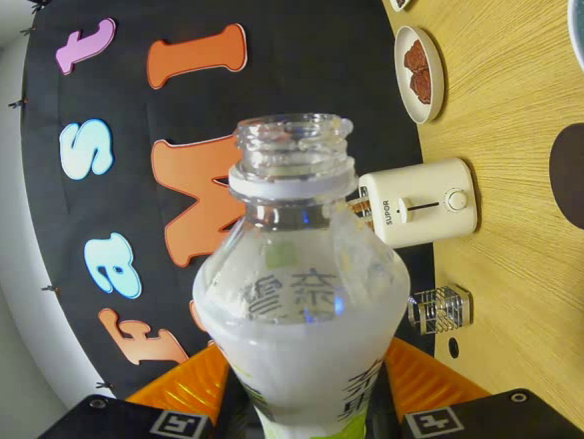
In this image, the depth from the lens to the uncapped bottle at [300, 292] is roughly 78 mm.
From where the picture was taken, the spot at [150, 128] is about 760 mm away.
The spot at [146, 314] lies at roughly 885 mm from the camera.
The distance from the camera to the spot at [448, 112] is 438 mm.
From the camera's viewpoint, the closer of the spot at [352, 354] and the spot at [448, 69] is the spot at [352, 354].
